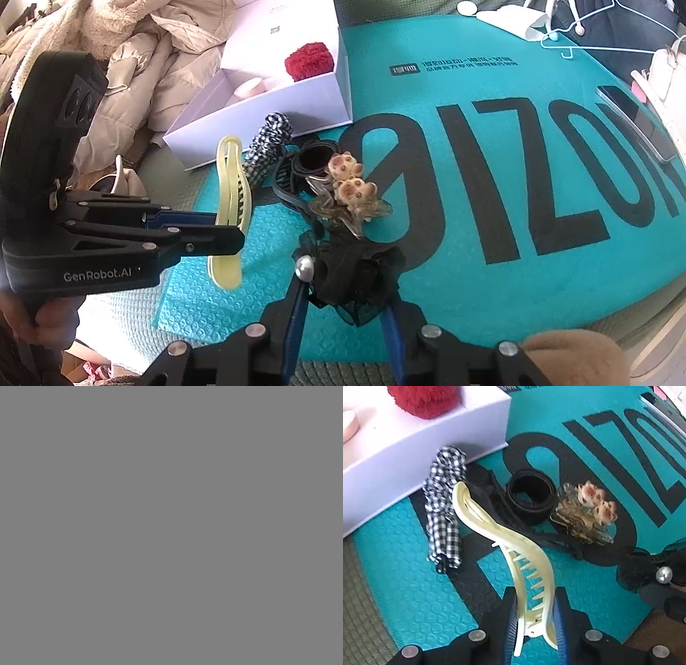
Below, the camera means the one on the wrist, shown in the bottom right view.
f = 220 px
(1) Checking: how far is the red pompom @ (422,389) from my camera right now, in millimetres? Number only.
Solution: 189
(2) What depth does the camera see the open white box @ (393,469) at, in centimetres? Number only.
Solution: 15.0
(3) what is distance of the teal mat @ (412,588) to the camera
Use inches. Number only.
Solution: 5.9
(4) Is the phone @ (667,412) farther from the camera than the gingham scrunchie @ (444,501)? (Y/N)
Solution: Y.
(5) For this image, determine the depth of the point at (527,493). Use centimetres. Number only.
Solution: 19.8
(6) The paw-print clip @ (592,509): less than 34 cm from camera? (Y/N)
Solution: Y.
